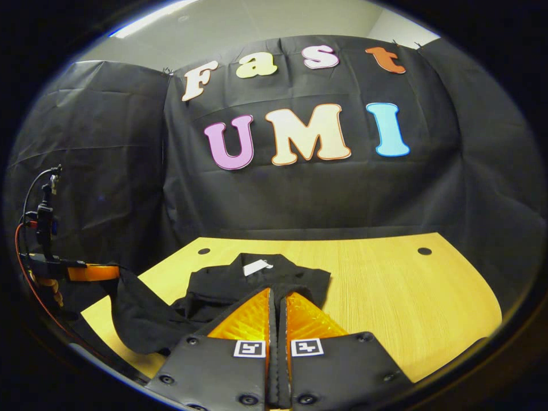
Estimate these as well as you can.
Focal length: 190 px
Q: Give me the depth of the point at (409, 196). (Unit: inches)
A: 28.5 in
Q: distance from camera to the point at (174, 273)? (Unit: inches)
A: 20.2 in
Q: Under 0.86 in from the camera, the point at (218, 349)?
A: no
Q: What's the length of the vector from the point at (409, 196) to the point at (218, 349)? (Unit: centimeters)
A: 95.2 cm
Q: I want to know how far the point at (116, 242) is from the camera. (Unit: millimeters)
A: 688 mm
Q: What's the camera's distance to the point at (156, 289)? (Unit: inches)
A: 16.4 in
